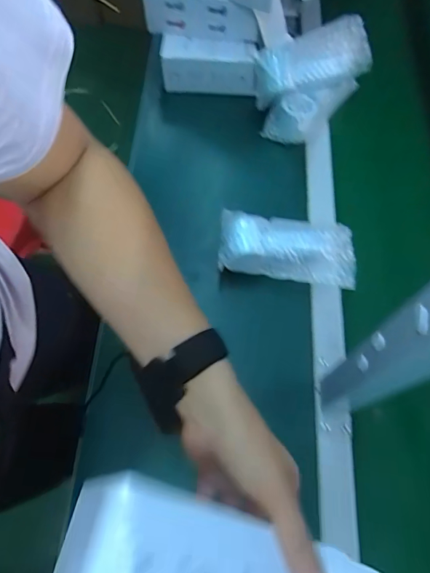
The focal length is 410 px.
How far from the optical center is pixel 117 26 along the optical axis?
3.863 ft

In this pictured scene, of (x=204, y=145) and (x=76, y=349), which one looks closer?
(x=76, y=349)

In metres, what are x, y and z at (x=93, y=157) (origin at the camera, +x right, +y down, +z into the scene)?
(-0.092, -0.097, 0.308)

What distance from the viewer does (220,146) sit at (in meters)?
0.771

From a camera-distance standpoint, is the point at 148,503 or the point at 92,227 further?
the point at 92,227

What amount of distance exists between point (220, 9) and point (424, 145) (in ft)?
2.371

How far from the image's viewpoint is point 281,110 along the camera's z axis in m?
0.666

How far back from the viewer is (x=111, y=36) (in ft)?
3.917

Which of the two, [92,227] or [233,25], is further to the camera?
[233,25]

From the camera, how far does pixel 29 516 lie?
682 mm

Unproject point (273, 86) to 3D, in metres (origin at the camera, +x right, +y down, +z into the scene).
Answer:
(0.095, -0.329, 0.670)

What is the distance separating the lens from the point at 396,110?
1.123 metres

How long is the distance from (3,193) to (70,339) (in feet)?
1.064

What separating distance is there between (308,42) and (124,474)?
708mm

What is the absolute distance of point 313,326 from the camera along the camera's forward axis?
0.578 m

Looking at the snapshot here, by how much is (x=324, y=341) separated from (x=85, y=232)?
379 mm

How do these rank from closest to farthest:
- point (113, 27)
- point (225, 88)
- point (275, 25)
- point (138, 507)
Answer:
1. point (138, 507)
2. point (275, 25)
3. point (225, 88)
4. point (113, 27)

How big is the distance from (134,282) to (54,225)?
2.90 inches

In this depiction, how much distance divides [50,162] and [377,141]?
3.537ft

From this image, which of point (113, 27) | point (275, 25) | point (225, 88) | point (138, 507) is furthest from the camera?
point (113, 27)

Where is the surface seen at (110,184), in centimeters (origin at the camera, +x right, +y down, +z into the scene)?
(-8.1, -7.9, 31.6)

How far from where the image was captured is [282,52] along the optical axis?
26.14 inches

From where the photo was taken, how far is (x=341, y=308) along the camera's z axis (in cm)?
57.7
